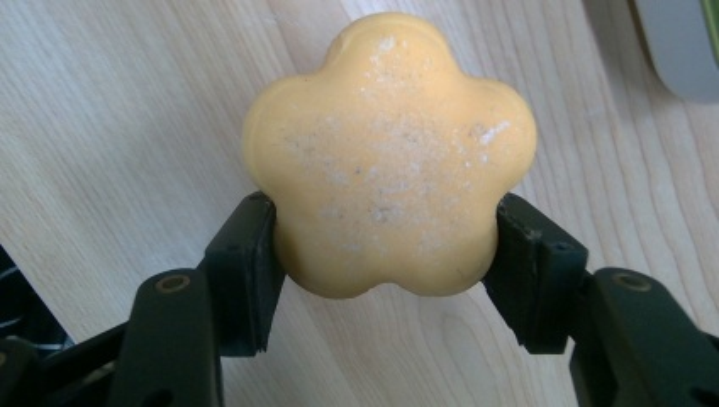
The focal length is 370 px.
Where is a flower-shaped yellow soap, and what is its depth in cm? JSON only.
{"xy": [390, 141], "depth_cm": 6.6}
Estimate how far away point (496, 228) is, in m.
0.076
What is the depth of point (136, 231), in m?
0.127
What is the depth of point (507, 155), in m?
0.068
